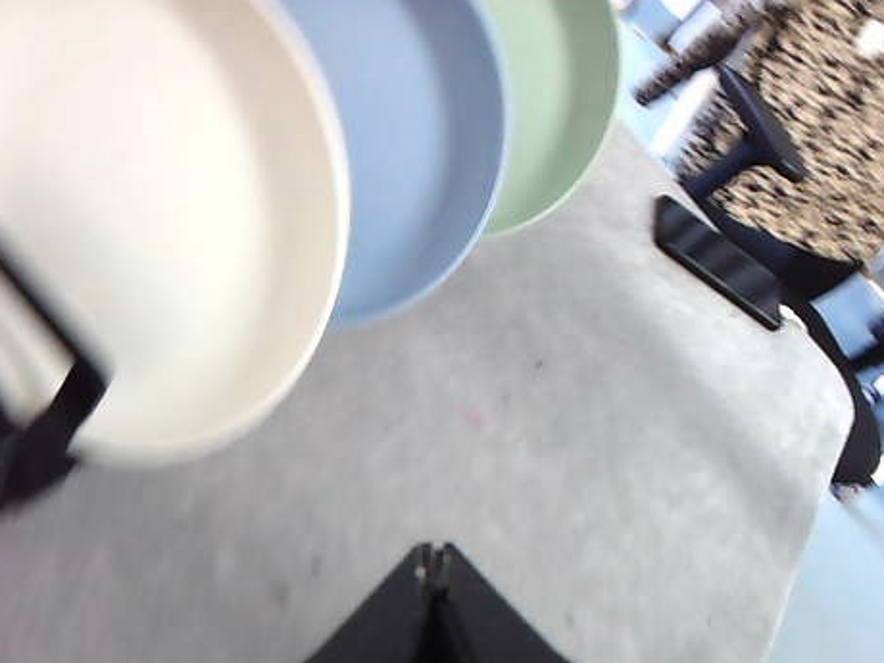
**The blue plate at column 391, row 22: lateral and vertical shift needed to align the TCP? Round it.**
2 cm left; 9 cm up

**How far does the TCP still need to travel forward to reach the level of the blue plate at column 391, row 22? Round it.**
About 34 cm

